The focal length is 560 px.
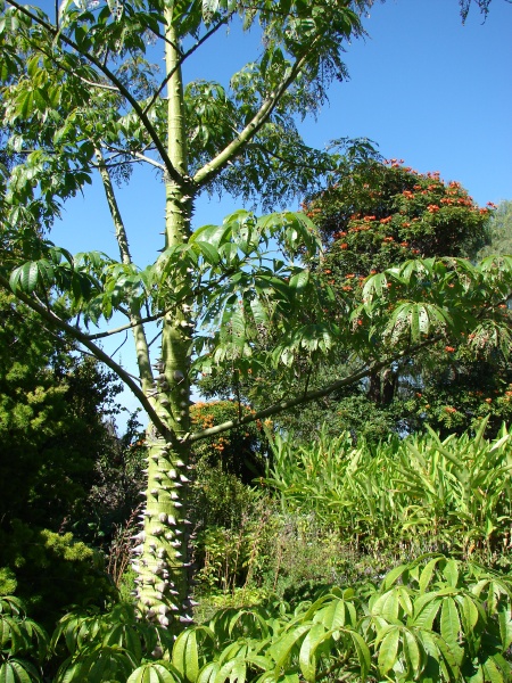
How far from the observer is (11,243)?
7.54 feet

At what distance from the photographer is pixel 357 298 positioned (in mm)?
2975

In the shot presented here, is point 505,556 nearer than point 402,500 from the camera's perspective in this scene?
Yes

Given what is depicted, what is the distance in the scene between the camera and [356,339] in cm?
221

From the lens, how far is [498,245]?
14.3m

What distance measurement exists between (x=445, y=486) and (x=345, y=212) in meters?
6.98

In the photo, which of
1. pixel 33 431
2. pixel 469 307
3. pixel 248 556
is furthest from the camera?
pixel 248 556

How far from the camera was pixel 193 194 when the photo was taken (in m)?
2.53

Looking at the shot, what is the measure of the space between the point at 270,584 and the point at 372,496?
4.38ft

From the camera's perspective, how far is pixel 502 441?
4953 millimetres

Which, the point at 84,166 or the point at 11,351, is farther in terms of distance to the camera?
the point at 11,351

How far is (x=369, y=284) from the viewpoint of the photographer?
194cm

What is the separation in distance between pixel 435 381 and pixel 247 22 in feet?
27.6

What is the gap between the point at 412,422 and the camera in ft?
33.7

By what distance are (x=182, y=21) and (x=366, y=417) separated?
811 cm

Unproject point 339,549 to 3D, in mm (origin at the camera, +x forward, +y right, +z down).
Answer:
(5000, 749, 1859)

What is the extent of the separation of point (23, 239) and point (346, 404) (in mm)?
8152

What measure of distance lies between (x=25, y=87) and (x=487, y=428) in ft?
30.8

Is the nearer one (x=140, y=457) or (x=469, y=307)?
(x=469, y=307)

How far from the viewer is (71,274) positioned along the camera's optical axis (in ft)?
5.80

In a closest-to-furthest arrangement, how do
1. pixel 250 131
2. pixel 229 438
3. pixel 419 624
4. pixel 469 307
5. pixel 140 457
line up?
1. pixel 419 624
2. pixel 469 307
3. pixel 250 131
4. pixel 140 457
5. pixel 229 438

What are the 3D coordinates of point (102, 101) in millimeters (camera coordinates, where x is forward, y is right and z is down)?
(3389, -929, -1453)

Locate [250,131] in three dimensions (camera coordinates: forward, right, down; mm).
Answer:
(2490, -23, -936)
